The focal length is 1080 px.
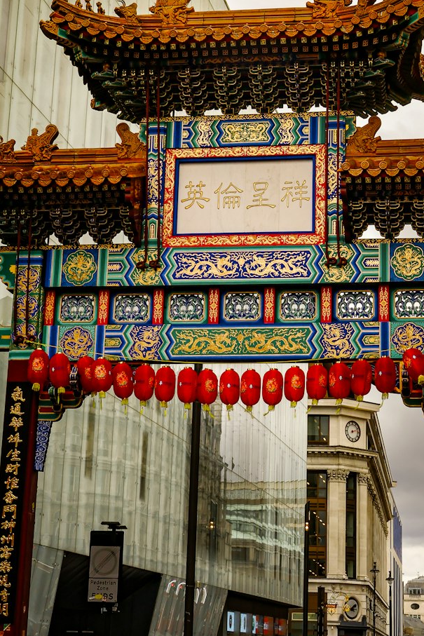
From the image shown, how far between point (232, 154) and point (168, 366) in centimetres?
339

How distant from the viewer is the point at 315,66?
16.2 meters

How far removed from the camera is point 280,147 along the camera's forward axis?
16.4m

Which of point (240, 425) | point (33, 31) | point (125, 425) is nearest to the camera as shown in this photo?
point (33, 31)

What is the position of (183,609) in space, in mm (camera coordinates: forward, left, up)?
(41551, 1098, -11196)

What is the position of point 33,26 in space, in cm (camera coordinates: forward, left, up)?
(2772, 457, 745)

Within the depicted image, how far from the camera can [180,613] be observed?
4065cm

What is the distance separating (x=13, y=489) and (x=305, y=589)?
3144 cm

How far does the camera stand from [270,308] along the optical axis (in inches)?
628

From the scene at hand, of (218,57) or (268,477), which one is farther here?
(268,477)

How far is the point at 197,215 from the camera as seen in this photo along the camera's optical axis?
1637 centimetres

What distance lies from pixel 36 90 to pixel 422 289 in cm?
1547

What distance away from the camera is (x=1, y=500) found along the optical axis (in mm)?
16223

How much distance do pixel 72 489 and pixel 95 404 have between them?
3135 millimetres

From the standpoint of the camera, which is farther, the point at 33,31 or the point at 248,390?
the point at 33,31

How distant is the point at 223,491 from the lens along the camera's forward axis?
47336mm

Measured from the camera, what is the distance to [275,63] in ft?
52.6

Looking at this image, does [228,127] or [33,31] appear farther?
[33,31]

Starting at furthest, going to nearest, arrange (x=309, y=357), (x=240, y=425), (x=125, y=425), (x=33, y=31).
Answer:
(x=240, y=425), (x=125, y=425), (x=33, y=31), (x=309, y=357)

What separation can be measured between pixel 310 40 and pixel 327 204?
7.86ft

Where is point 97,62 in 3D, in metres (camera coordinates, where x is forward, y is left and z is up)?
(16.78, 1.78, 3.96)

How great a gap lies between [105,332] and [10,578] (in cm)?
385

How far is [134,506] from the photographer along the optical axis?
34.9 m
